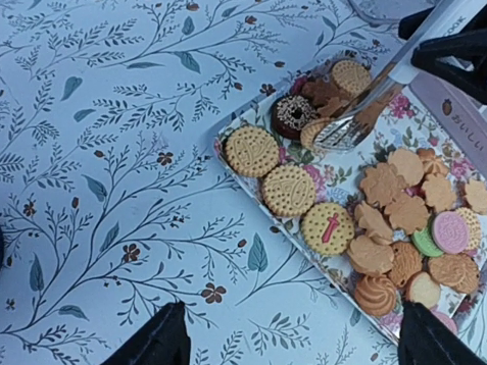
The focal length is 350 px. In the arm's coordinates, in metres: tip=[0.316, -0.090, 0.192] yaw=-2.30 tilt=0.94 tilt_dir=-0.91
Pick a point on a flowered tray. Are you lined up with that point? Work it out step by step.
Flowered tray: at (405, 124)
Where the gripper would land if lowered straight down: (238, 313)
Offset right in the picture ≈ 0.176 m
Offset up in the picture ≈ 0.198 m
Picture right, in the arm's axes = (cos(yaw), sin(yaw)) = (cos(-2.30), sin(-2.30)) = (-0.666, -0.746)
Picture up, in the arm's axes = (-sin(yaw), cos(yaw)) = (0.746, -0.666)
Move = offset right × picture right + offset up × picture up = 0.176 × (-0.666, -0.746) + 0.198 × (0.746, -0.666) = (0.030, -0.263) m
Target = tip + move = (0.316, -0.090) + (0.030, -0.263) = (0.346, -0.353) m
Length of the move = √(0.030² + (-0.263)²) = 0.265 m
Lined up (within 0.02 m)? 0.265 ≥ 0.02, so no
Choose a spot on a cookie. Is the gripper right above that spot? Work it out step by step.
Cookie: at (251, 148)
Where the gripper would land if lowered straight down: (238, 313)
Offset right in the picture ≈ 0.003 m
Offset up in the picture ≈ 0.142 m
Picture right, in the arm's axes = (cos(yaw), sin(yaw)) = (cos(-2.30), sin(-2.30)) = (-0.666, -0.746)
Picture up, in the arm's axes = (-sin(yaw), cos(yaw)) = (0.746, -0.666)
Move = offset right × picture right + offset up × picture up = 0.003 × (-0.666, -0.746) + 0.142 × (0.746, -0.666) = (0.104, -0.097) m
Target = tip + move = (0.316, -0.090) + (0.104, -0.097) = (0.420, -0.187) m
Length of the move = √(0.104² + (-0.097)²) = 0.142 m
Lined up (within 0.02 m)? 0.142 ≥ 0.02, so no
